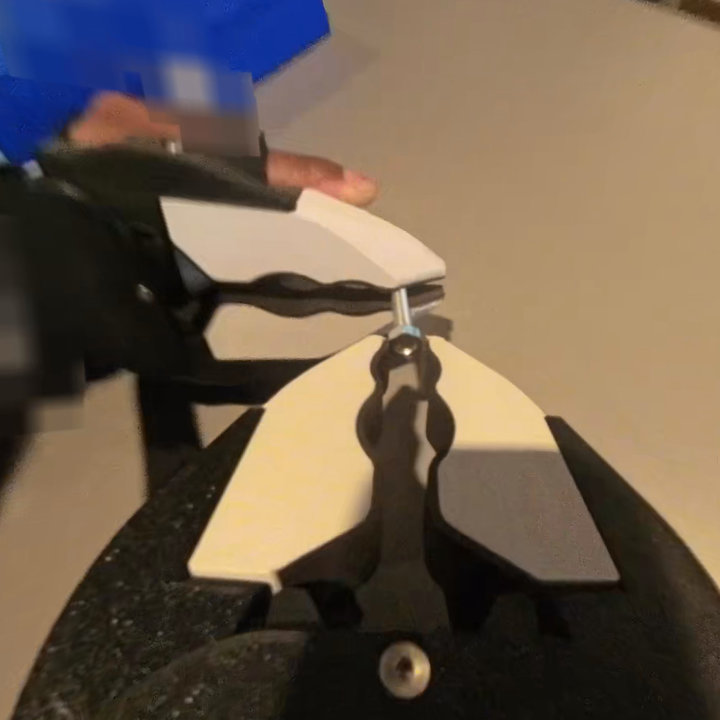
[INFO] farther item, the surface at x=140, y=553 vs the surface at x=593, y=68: the surface at x=593, y=68
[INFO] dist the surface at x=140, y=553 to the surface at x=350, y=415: 4.3 centimetres
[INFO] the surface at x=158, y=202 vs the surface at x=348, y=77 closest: the surface at x=158, y=202
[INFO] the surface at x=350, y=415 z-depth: 9.3 centimetres
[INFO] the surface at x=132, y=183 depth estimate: 13.4 centimetres
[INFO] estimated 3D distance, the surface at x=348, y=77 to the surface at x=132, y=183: 28.5 centimetres
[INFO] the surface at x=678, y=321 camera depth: 16.1 centimetres
